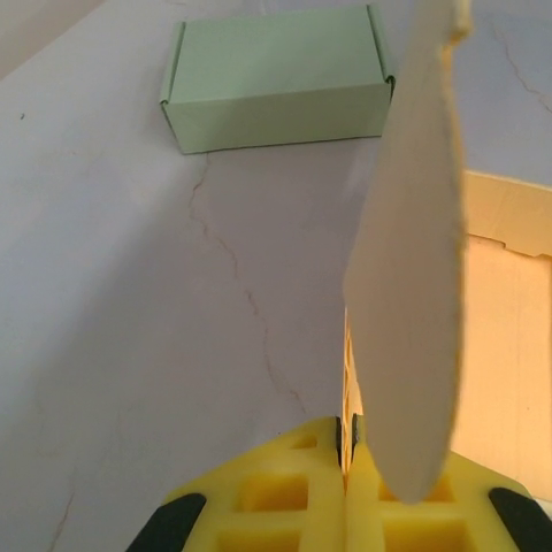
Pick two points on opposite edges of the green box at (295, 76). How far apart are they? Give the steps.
Physical size ≈ 14.7 cm
Edge pixels: (162, 90), (385, 68)
Size in pixels = √((385 - 162)² + (90 - 68)²) = 224 px
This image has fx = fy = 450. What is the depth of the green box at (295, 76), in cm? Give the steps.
Distance from the camera = focal length × physical size / size in pixels = 450 × 14.7 / 224 = 29.5 cm
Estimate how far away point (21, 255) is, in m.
0.276
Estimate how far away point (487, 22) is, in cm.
39.8
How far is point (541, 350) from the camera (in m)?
0.224
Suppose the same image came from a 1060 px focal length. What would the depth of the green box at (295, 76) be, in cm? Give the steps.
Distance from the camera = focal length × physical size / size in pixels = 1060 × 14.7 / 224 = 69.6 cm
